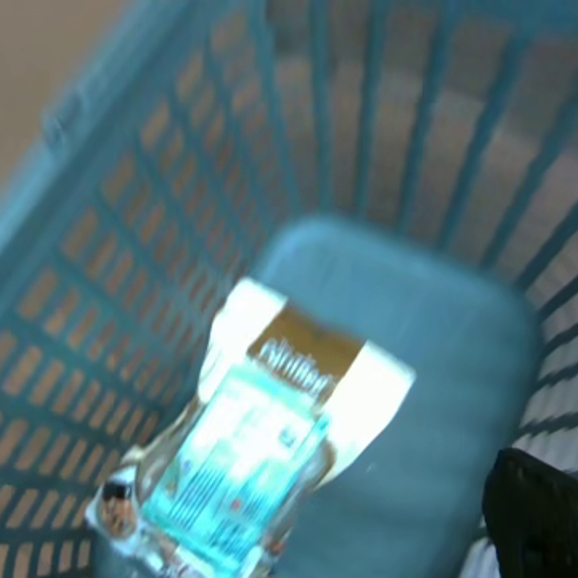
**I need to know whether the blue-grey plastic basket located at 443,161 is less than 50 centimeters from the hand's fingertips. Return a boolean.**
true

